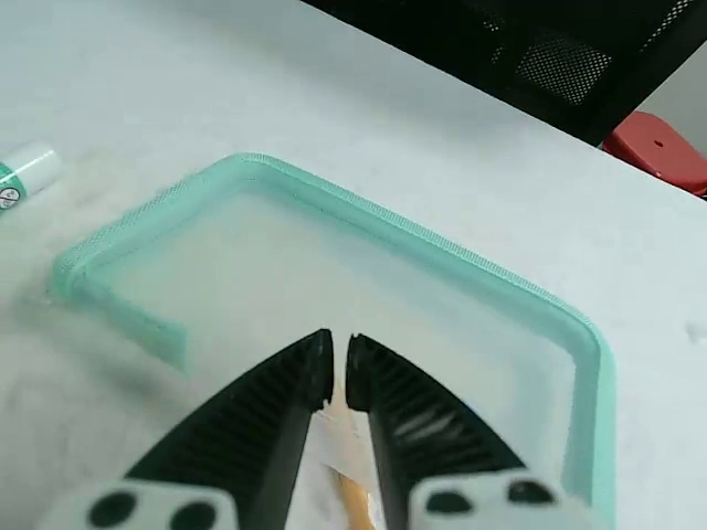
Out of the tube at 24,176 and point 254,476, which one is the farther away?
the tube at 24,176
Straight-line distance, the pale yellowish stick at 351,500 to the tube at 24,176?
~19.8 centimeters
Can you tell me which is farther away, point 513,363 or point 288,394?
point 513,363
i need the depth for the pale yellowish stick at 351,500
~19.3 centimeters
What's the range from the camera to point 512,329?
~27.1 centimeters
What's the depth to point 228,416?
~9.9 centimeters
